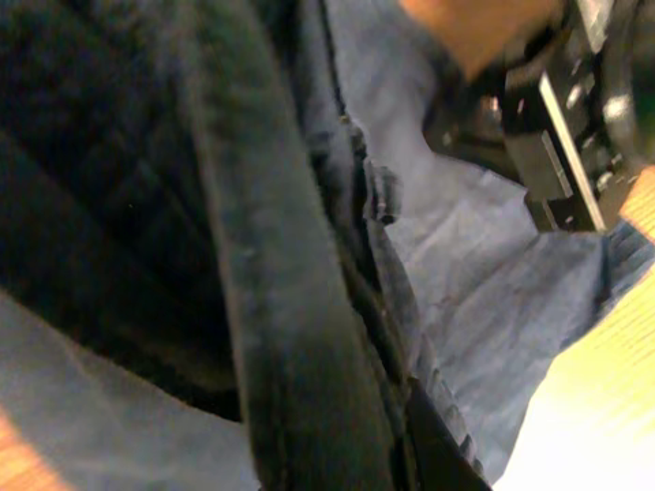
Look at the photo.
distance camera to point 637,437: 23.3 centimeters
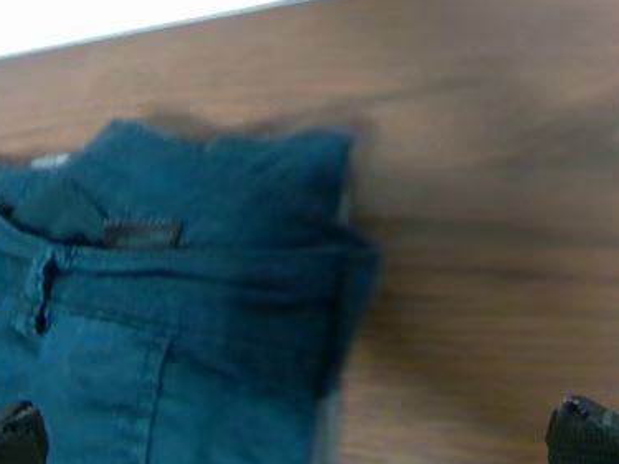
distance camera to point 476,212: 22.1 centimeters
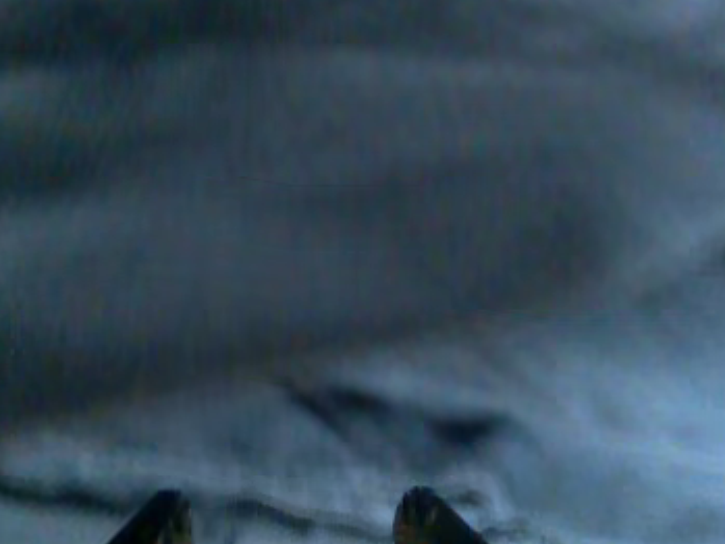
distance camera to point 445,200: 15.4 centimeters
